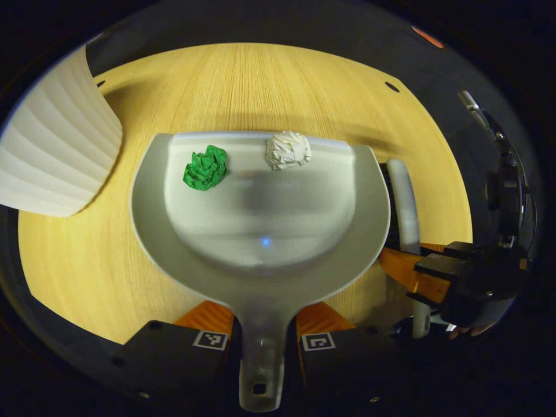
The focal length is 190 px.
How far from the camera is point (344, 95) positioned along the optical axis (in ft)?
0.879

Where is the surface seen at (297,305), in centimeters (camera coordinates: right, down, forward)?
(1.4, 6.9, 10.2)

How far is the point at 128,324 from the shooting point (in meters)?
0.121

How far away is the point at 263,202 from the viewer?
16.3 cm

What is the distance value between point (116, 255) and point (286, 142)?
0.735 ft

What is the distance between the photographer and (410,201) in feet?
0.560

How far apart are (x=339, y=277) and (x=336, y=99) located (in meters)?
0.313

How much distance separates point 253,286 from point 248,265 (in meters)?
0.025

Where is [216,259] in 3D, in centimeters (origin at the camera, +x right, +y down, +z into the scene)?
(-4.9, 4.7, 14.0)

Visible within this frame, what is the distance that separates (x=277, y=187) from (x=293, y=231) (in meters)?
0.047

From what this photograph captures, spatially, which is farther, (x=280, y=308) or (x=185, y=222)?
(x=185, y=222)

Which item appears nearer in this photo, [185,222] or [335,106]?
[185,222]

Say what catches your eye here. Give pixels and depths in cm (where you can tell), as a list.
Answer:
- green paper ball (205, 167): 14.8 cm
- white ribbed garbage bin (54, 156)
- pale grey dustpan (263, 272): 14.1 cm
- broom (405, 200)
- wooden table (251, 87)
- white paper ball (288, 150): 14.7 cm

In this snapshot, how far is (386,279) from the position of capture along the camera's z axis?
19.4 cm

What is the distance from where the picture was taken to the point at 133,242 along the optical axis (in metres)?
0.151

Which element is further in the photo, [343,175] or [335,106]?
[335,106]

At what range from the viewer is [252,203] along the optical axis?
161mm

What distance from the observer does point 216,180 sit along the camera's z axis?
154 mm
